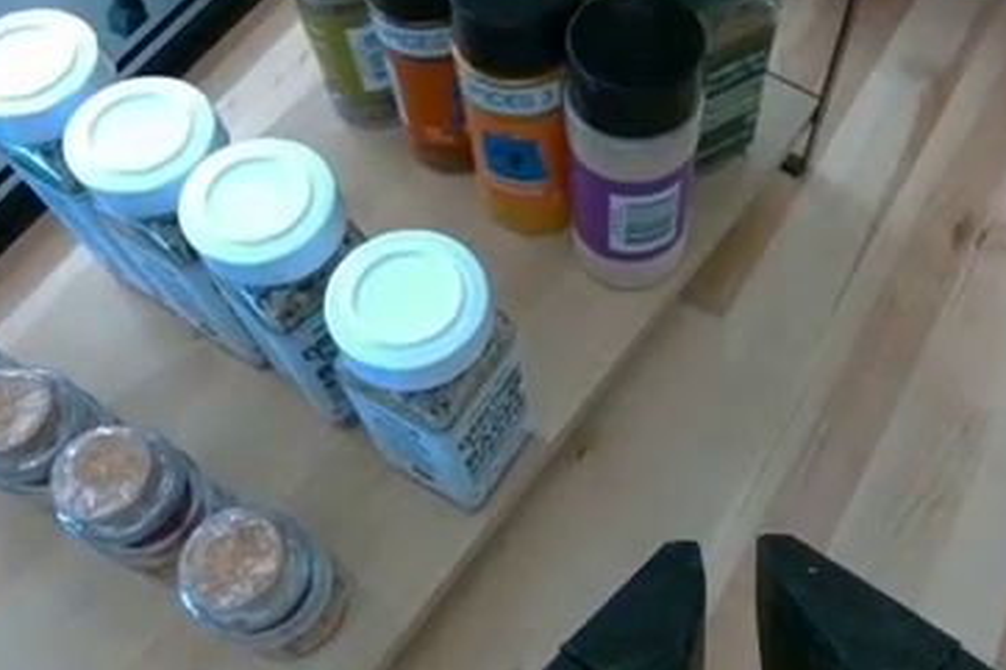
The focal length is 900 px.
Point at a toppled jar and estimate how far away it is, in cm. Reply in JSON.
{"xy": [262, 585], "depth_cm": 26.3}
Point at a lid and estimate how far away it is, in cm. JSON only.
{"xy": [404, 304], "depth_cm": 24.5}
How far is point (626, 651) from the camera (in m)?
0.075
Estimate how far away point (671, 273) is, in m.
0.378
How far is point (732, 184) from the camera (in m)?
0.397
